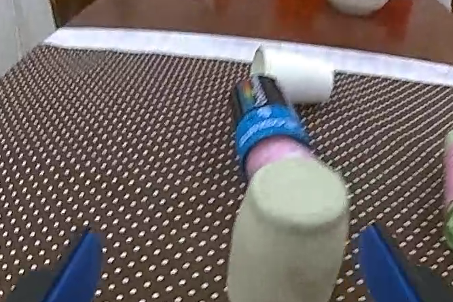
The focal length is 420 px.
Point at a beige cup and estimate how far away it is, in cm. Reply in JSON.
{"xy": [291, 233], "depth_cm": 22.3}
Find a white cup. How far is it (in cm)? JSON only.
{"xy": [305, 80], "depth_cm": 48.1}
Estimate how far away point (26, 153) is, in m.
0.415
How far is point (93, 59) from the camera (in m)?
0.608
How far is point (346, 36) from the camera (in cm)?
72.2
